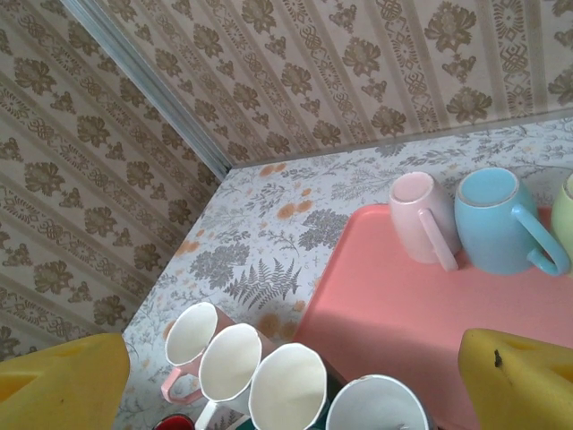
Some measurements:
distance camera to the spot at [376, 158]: 649 millimetres.
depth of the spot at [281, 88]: 709 millimetres.
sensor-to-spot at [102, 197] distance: 755 millimetres.
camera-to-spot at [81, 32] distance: 724 millimetres.
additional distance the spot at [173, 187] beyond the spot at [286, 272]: 312 millimetres.
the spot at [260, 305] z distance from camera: 558 millimetres.
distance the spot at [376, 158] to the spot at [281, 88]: 241 millimetres.
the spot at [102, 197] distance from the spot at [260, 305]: 448 millimetres.
